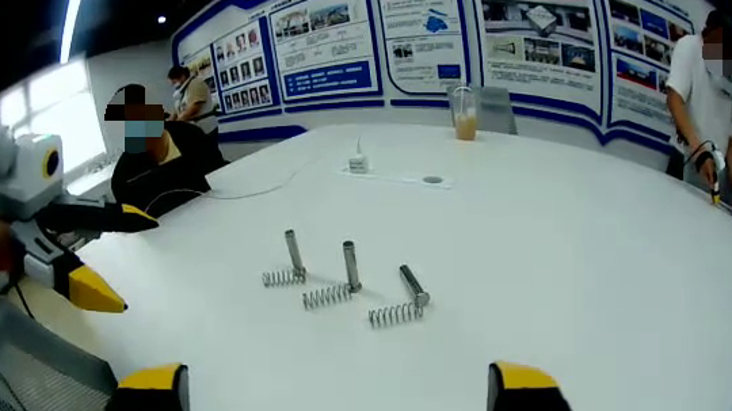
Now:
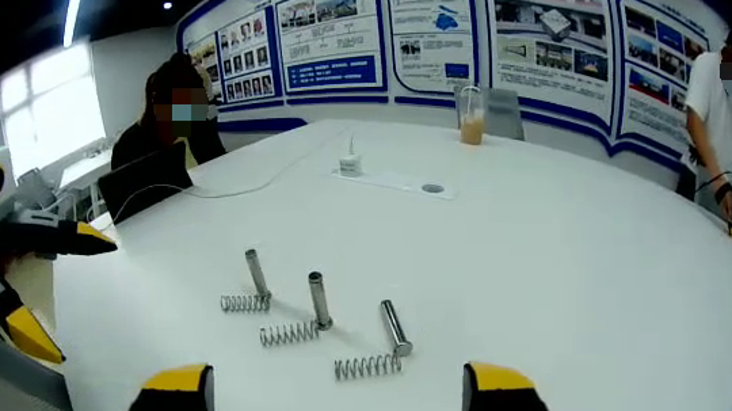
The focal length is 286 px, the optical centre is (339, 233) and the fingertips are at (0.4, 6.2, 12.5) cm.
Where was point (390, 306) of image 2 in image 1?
[407, 270]
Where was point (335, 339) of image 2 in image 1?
[365, 299]
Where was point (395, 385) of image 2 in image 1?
[418, 330]
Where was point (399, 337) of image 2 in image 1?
[417, 291]
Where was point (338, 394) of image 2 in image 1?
[370, 340]
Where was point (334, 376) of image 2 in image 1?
[368, 323]
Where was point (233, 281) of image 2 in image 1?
[269, 262]
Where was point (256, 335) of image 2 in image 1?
[298, 300]
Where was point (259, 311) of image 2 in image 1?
[297, 283]
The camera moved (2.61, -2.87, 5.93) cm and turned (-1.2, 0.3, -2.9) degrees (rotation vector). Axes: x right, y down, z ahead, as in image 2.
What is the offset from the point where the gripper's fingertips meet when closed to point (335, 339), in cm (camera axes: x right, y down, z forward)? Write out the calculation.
In image 1: (365, 299)
Lens distortion: too large to triangulate
Depth: about 23.6 cm
Right of the camera: about -0.4 cm
Down from the camera: about 9.2 cm
From the fingertips = (right, down, depth) - fingertips = (-0.4, 9.2, 23.6) - (0.4, 6.2, 12.5) = (-0.8, 3.0, 11.1) cm
Between the fingers? no
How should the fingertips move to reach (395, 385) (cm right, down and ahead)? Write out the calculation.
In image 1: (418, 330)
Lens distortion: too large to triangulate
Depth: about 19.1 cm
Right of the camera: about 4.2 cm
Down from the camera: about 11.5 cm
From the fingertips = (right, down, depth) - fingertips = (4.2, 11.5, 19.1) - (0.4, 6.2, 12.5) = (3.8, 5.3, 6.6) cm
Between the fingers? no
